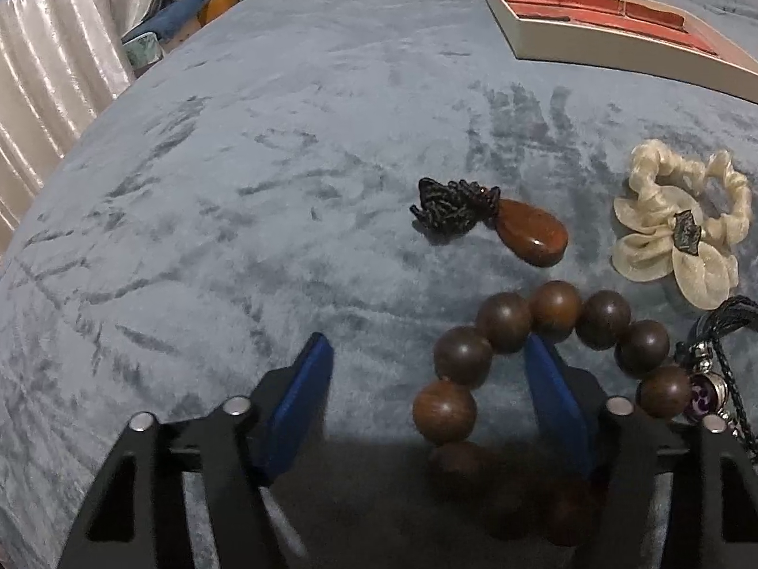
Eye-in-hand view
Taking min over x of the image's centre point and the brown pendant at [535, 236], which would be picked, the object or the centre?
The centre.
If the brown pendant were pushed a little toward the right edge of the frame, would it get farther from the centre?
Yes.
